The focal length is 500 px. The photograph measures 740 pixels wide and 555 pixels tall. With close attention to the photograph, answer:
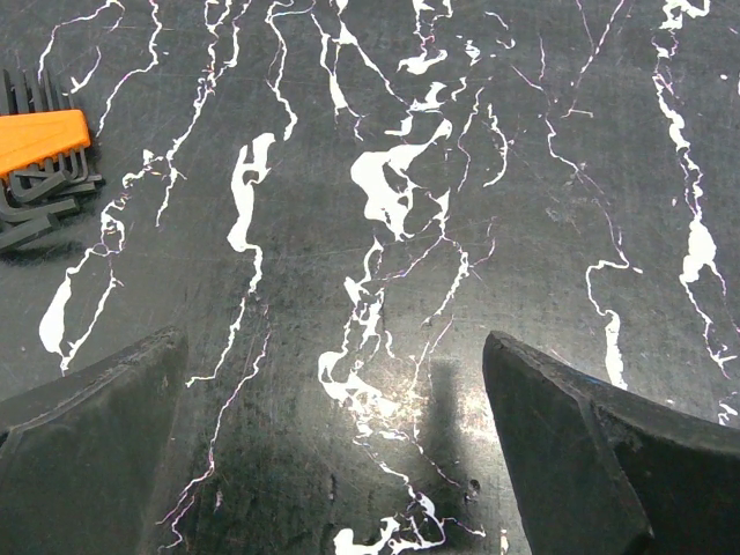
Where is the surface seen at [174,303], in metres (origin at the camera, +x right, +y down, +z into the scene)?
(-0.070, 0.009, 0.175)

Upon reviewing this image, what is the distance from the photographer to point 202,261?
0.18 metres

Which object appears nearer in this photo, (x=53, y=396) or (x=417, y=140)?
(x=53, y=396)

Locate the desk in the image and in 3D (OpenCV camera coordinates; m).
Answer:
[439, 139], at (0.029, -0.057, 0.208)

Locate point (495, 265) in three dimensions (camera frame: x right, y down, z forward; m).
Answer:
(0.047, -0.005, 0.191)

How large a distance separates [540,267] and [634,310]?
0.122 ft

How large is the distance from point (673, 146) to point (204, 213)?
0.643 feet

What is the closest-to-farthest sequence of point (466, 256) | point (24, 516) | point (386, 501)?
point (24, 516) < point (386, 501) < point (466, 256)

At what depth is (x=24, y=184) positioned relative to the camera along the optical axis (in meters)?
0.18

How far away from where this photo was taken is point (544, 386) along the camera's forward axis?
109 mm

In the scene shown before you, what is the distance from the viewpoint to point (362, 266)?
0.19 meters

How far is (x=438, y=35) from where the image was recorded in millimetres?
226

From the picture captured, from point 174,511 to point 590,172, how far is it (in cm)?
19.9

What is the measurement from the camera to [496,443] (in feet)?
0.55

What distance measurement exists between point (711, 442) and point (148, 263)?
170mm

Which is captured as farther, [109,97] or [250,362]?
[109,97]

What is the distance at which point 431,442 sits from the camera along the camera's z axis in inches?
6.57

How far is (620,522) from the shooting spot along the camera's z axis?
0.264 feet
